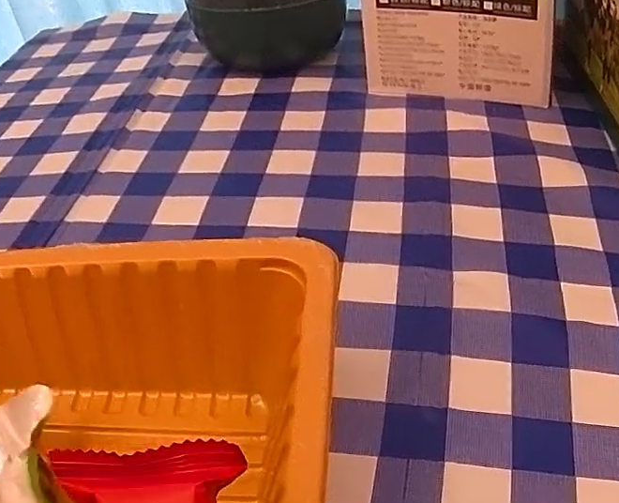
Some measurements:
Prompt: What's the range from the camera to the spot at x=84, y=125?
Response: 0.502 metres.

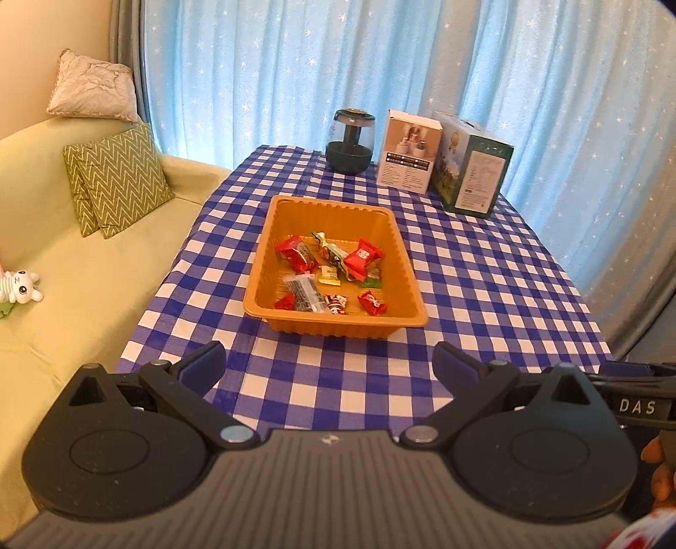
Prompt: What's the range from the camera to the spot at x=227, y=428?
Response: 0.061 metres.

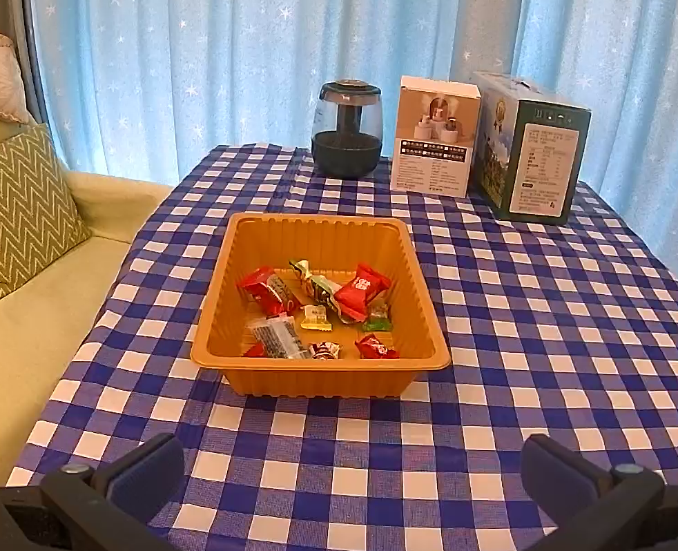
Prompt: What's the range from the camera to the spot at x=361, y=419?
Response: 0.445 metres.

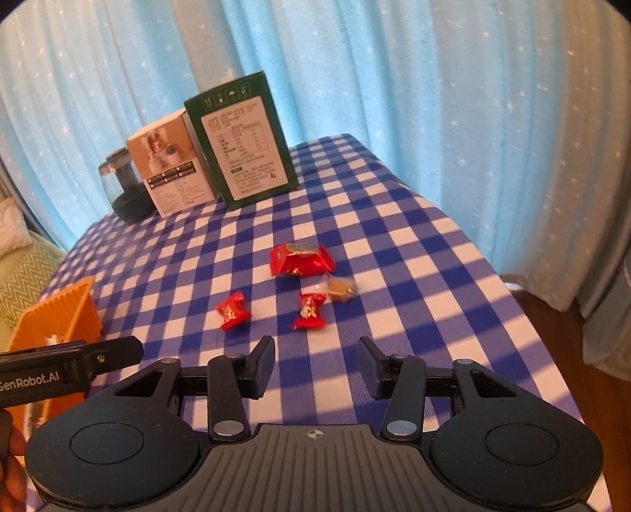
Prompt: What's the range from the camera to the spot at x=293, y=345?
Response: 0.258 metres.

